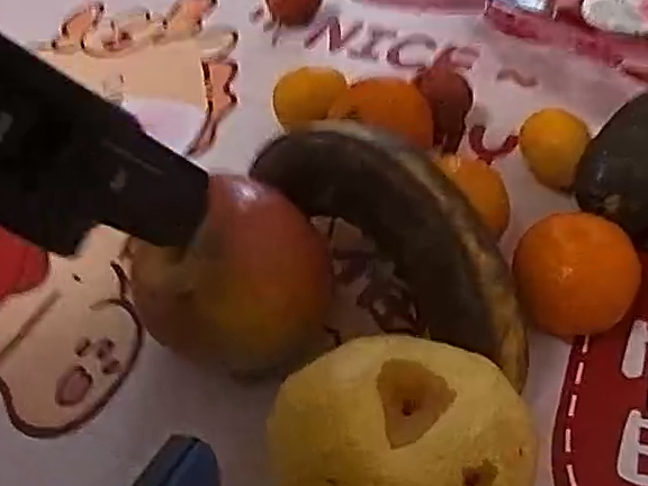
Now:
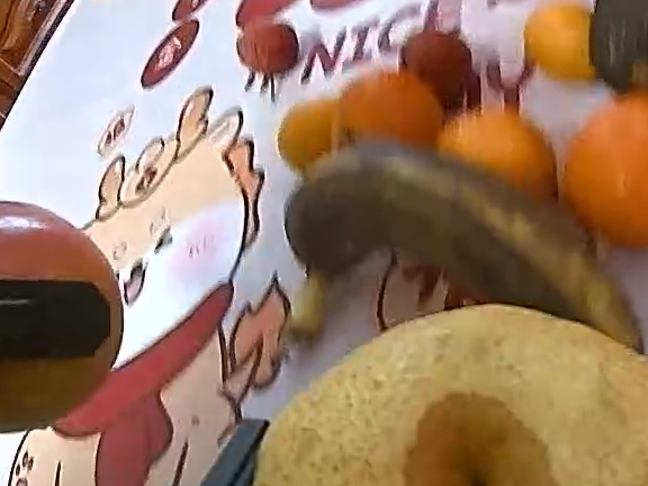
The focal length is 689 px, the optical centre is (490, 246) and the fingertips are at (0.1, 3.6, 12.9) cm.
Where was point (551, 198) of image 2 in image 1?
[502, 256]
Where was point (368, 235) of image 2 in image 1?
[349, 200]
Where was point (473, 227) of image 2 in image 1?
[452, 241]
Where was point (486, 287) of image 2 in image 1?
[430, 287]
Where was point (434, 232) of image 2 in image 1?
[420, 228]
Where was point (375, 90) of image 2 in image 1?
[392, 93]
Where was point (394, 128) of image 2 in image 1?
[401, 132]
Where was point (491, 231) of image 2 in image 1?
[465, 250]
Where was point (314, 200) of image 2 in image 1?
[327, 149]
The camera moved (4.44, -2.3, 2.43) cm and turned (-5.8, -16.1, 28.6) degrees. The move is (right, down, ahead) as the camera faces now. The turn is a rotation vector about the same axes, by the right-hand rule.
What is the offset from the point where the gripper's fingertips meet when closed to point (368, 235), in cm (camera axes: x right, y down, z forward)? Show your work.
In image 1: (349, 200)
Lens distortion: small
Corrected for the turn = (349, 200) rotated by (5.8, 16.1, -28.6) degrees = (515, 159)
Shift in x = 515 - 368 = 147 px
Pixels from centre = 515 - 490 = 25 px
Depth = (focal length · move right - pixels from centre · move ahead) / shift = (689 · 4.44 - 25 · 2.43) / 147 = (3059.16 - 60.75) / 147 = 2998.41 / 147 = 20.4 cm
Right of the camera = (x - centre x) · depth / focal length = (368 - 490) · 20.4 / 689 = -3.6 cm
Down from the camera = (y - centre y) · depth / focal length = (235 - 246) · 20.4 / 689 = -0.3 cm
From the fingertips = (right, down, depth) - fingertips = (-3.6, -0.3, 20.4) - (0.1, 3.6, 12.9) = (-3.7, -3.9, 7.5) cm
Would closing now pinch that exact spot? no
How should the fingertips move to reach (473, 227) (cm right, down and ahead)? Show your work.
In image 1: (452, 241)
Lens distortion: small
Corrected for the turn = (452, 241) rotated by (5.8, 16.1, -28.6) degrees = (625, 143)
Shift in x = 625 - 473 = 152 px
Pixels from centre = 625 - 490 = 135 px
Depth = (focal length · move right - pixels from centre · move ahead) / shift = (689 · 4.44 - 135 · 2.43) / 152 = (3059.16 - 328.05) / 152 = 2731.11 / 152 = 18.0 cm
Right of the camera = (x - centre x) · depth / focal length = (473 - 490) · 18.0 / 689 = -0.4 cm
Down from the camera = (y - centre y) · depth / focal length = (227 - 246) · 18.0 / 689 = -0.5 cm
From the fingertips = (right, down, depth) - fingertips = (-0.4, -0.5, 18.0) - (0.1, 3.6, 12.9) = (-0.5, -4.1, 5.1) cm
Would closing now pinch that exact spot? no
